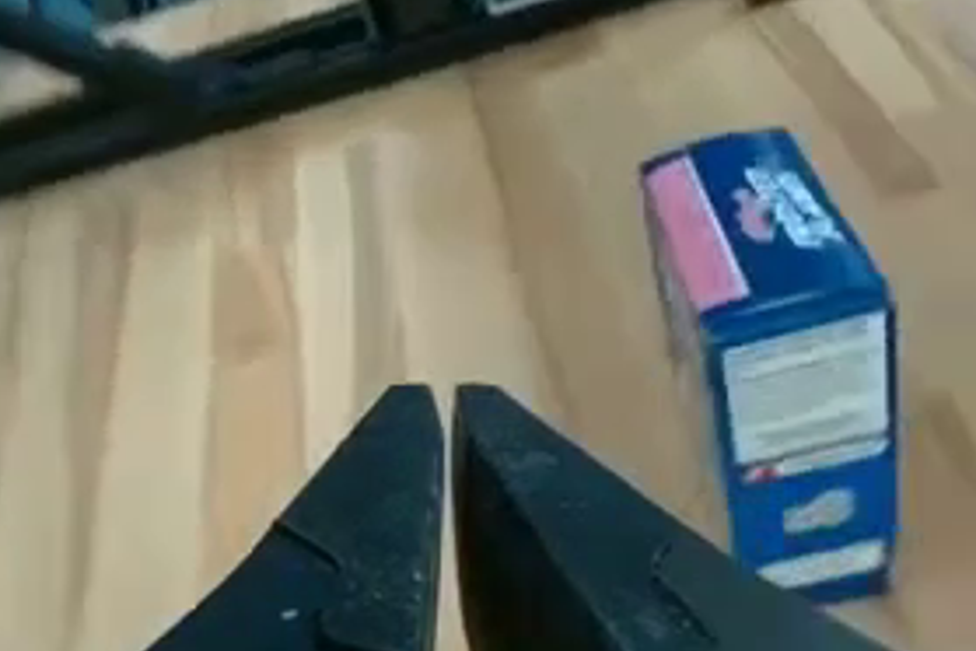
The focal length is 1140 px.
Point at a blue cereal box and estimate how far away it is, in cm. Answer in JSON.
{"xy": [771, 281], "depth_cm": 26.1}
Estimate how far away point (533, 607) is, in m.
0.076
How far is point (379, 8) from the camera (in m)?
0.620
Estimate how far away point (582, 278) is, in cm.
46.3
